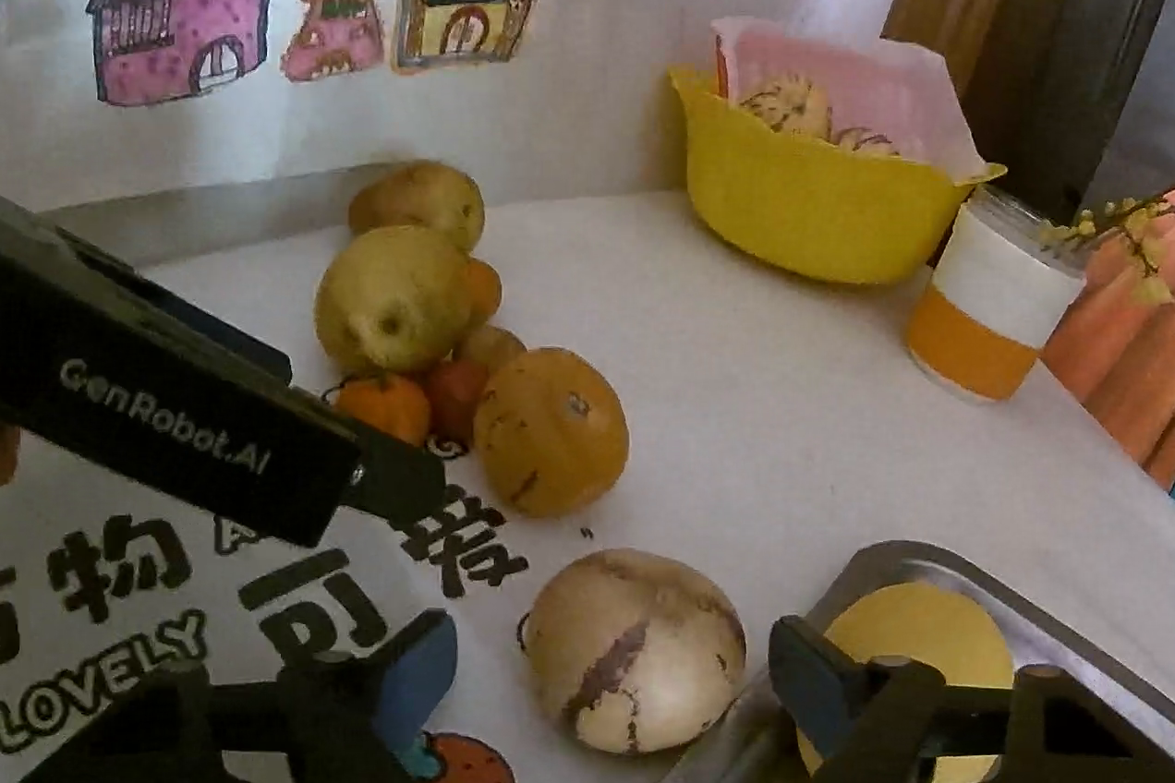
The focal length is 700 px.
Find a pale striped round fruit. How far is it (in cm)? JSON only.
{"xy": [639, 649], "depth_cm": 13.4}
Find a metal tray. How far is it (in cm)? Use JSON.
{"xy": [1047, 636], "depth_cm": 20.0}
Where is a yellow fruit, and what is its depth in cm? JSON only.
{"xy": [921, 631], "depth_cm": 13.8}
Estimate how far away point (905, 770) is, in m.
0.07
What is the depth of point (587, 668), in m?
0.14
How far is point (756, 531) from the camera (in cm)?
22.5
